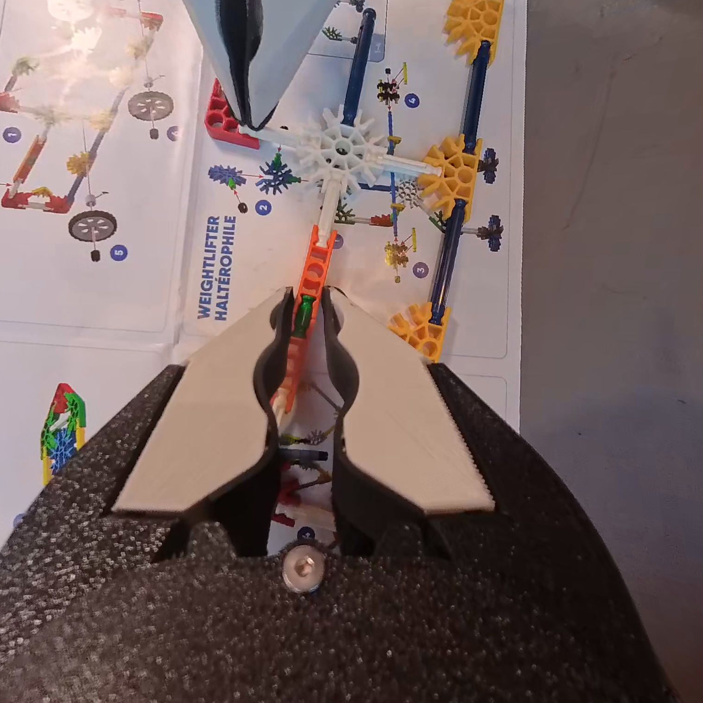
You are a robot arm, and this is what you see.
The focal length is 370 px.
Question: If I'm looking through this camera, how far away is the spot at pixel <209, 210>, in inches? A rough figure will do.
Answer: Approx. 6 inches.

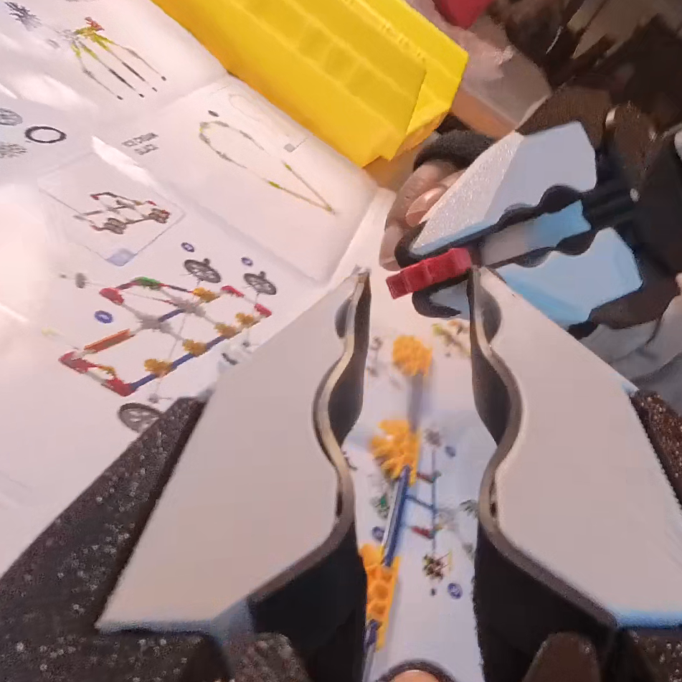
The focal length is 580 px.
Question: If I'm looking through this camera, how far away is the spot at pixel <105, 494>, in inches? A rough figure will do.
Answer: Approx. 3 inches.

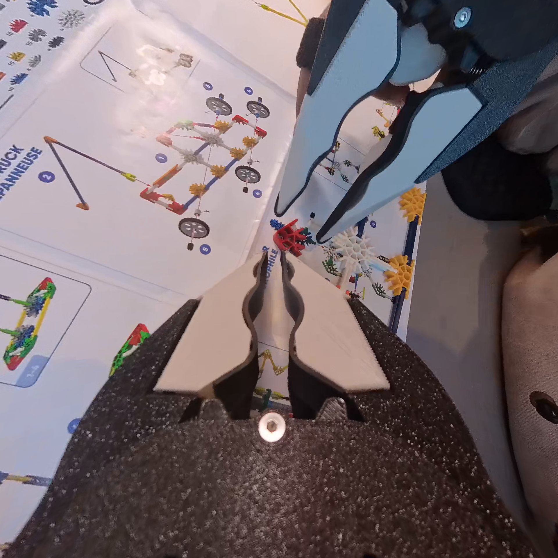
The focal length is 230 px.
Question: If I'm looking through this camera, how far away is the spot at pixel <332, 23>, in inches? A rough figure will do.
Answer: Approx. 4 inches.

